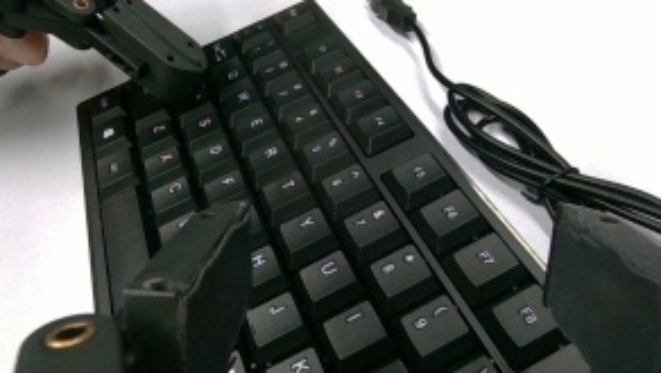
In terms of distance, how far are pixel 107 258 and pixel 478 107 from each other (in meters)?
0.15

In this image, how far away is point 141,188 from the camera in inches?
7.53

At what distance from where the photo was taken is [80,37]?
192mm

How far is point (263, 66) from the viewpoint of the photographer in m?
0.22

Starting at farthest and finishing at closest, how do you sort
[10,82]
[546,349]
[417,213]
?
1. [10,82]
2. [417,213]
3. [546,349]

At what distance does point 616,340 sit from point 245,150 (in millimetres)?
142

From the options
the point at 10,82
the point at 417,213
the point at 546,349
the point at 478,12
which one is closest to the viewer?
the point at 546,349

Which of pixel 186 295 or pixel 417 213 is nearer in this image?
pixel 186 295

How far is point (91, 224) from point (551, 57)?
0.20 meters

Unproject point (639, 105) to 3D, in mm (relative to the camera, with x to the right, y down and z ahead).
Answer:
(118, -31, 183)

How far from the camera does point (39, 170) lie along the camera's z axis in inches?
9.36

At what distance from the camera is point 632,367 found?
0.223 feet

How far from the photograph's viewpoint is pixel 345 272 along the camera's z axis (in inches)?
5.61

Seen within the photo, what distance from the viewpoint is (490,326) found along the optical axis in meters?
0.12

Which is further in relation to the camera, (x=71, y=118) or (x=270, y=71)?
(x=71, y=118)

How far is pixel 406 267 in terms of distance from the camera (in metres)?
0.14

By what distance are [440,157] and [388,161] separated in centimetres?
1.8

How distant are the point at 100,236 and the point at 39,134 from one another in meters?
0.11

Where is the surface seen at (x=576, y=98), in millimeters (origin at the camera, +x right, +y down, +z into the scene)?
(98, -35, 193)

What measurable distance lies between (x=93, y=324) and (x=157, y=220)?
115mm

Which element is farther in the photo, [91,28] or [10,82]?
[10,82]

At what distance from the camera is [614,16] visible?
0.22 m

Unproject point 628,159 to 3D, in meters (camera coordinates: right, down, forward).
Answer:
(0.105, -0.010, 0.169)
